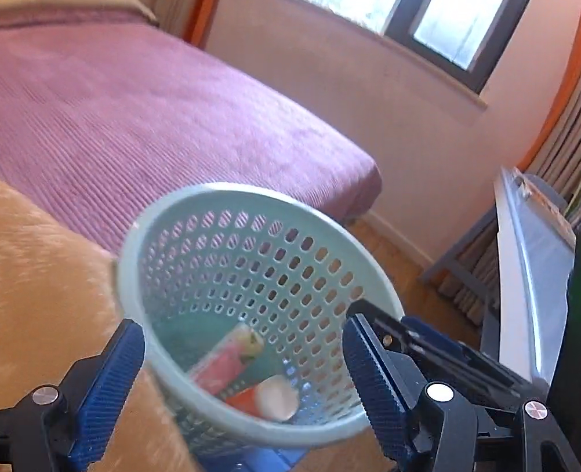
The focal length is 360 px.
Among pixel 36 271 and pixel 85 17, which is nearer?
pixel 36 271

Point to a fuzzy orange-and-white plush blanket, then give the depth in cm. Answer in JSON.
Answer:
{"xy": [2, 291], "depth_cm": 14.8}

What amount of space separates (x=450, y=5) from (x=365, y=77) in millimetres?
652

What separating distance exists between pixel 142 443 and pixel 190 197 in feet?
0.76

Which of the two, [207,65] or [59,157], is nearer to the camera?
[59,157]

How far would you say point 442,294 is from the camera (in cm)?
183.5

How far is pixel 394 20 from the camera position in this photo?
1.61 meters

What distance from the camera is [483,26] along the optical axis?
139.9 centimetres

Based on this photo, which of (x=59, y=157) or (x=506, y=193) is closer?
(x=59, y=157)

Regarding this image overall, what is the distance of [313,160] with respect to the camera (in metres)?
0.94

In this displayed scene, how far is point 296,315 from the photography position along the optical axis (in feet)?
1.46

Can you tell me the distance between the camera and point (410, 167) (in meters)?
1.77

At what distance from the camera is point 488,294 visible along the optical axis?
168.1 cm

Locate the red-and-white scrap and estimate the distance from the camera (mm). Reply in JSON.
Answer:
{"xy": [271, 401], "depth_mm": 354}

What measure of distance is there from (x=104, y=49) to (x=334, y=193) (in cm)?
92.7

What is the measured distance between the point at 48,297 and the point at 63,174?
0.44 m

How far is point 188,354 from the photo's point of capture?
415 millimetres

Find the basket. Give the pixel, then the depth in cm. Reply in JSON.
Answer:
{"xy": [245, 268], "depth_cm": 43.2}

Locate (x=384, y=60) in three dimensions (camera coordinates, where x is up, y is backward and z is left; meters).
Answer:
(0.889, -1.627, -0.504)

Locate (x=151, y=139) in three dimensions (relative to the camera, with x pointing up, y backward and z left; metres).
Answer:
(0.203, -0.684, 0.287)
